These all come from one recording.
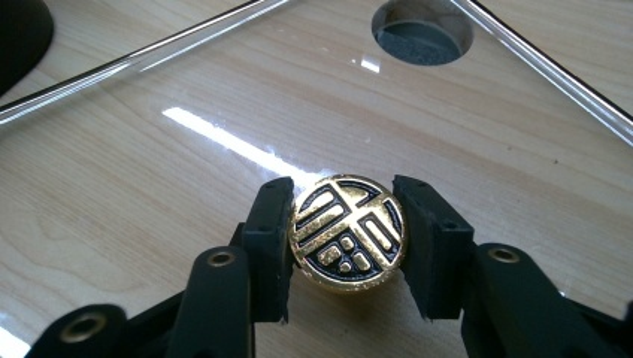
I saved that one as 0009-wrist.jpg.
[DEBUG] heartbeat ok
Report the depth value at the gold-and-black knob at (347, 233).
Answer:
It's 3.2 in away.
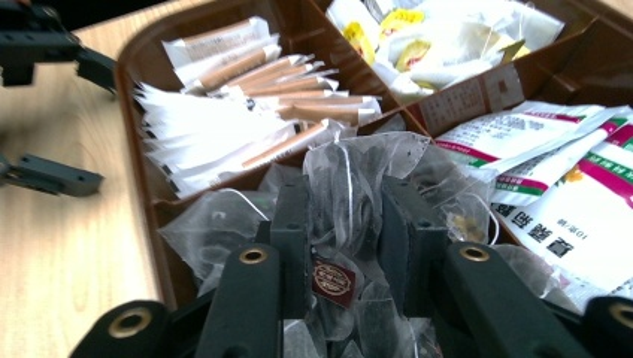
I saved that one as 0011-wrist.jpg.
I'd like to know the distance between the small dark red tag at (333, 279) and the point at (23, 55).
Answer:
~9.6 in
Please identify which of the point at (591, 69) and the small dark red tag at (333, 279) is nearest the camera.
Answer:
It's the small dark red tag at (333, 279).
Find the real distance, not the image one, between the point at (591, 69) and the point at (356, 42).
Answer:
Somewhere around 5.5 in.
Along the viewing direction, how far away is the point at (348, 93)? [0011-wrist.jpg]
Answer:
I'd say 7.1 in.
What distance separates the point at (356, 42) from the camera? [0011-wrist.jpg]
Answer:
Approximately 8.1 in.
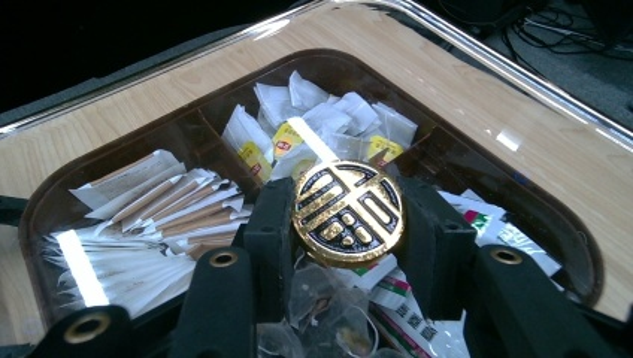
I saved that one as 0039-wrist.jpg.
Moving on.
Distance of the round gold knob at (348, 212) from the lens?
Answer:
I'd estimate 3.6 in.
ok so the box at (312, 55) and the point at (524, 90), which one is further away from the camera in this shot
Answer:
The point at (524, 90), it's more distant.
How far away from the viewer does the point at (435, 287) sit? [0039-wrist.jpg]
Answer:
Approximately 2.9 in.
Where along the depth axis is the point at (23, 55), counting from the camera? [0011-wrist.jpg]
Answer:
8.1 in.
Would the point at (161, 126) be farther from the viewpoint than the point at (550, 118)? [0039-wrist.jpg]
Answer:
no
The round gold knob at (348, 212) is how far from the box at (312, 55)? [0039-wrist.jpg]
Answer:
About 8.6 in, straight-line.
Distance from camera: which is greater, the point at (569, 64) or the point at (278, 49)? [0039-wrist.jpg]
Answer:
the point at (569, 64)
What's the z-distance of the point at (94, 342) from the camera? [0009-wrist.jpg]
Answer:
The depth is 2.0 in.
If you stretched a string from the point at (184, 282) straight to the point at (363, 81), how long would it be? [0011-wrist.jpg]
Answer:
Approximately 5.4 in.
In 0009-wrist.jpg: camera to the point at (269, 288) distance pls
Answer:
It's about 2.8 in away.
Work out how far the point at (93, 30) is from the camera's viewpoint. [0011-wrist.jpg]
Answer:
The point at (93, 30) sits about 12.0 in away.
